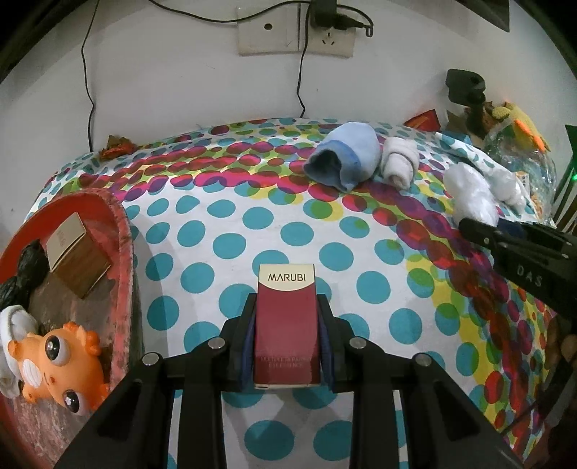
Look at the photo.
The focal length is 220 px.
Question: does the spot at (364, 312) sit further than 90 millimetres away from the lens
(yes/no)
Answer: Yes.

Question: Please tell me whether the spot at (294, 115) or the spot at (100, 267) is farther from the camera.
Answer: The spot at (294, 115).

Question: Which is farther away in this picture, the spot at (427, 294) or the spot at (209, 177)?
Answer: The spot at (209, 177).

Question: Measure the spot at (100, 267) to the spot at (364, 312), straight line. [millimetres]
Answer: 199 millimetres.

Question: Which is nearer to the camera, would you say: the spot at (115, 297) or the spot at (267, 343)?
Answer: The spot at (267, 343).

Question: What is the direct line distance between the spot at (294, 115) and the spot at (267, 343) in millimetres?
Answer: 339 millimetres.

